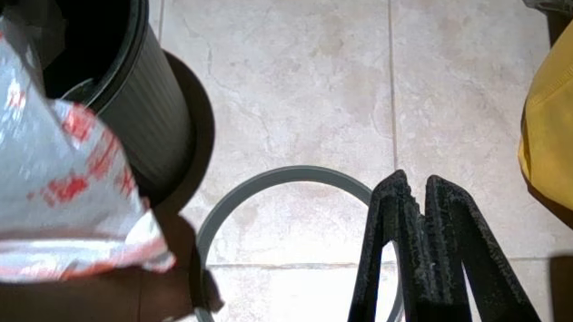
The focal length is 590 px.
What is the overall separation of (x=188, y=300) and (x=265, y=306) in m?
0.090

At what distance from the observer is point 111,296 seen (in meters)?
0.706

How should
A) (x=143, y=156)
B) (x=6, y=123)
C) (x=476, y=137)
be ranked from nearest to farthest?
1. (x=6, y=123)
2. (x=143, y=156)
3. (x=476, y=137)

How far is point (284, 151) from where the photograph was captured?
0.743 m

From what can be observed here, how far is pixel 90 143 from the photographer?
0.441m

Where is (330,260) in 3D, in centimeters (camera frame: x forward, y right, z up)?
(68.6, 5.2, -11.8)

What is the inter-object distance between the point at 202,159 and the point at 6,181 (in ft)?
1.114

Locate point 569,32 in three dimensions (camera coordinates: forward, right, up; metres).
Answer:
(0.604, 0.301, 0.139)

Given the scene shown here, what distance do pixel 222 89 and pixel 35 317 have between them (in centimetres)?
34.9

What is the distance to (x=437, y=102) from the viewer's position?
0.741 meters

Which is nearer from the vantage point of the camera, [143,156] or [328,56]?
[143,156]

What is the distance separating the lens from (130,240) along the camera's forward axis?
1.531 feet

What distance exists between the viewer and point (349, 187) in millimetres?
715

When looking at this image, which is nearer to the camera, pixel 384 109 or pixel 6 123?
pixel 6 123

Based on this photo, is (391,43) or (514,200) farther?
(391,43)

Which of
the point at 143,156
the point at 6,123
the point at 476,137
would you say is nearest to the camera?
the point at 6,123

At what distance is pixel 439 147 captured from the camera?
28.35 inches

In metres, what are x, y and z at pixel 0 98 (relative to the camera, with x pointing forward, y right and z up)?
(0.426, -0.187, 0.040)

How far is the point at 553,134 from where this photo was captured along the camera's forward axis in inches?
24.58

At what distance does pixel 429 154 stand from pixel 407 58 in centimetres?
13.6

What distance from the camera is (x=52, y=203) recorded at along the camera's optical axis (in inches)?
17.38

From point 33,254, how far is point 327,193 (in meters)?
0.352

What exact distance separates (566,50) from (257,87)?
37.7cm
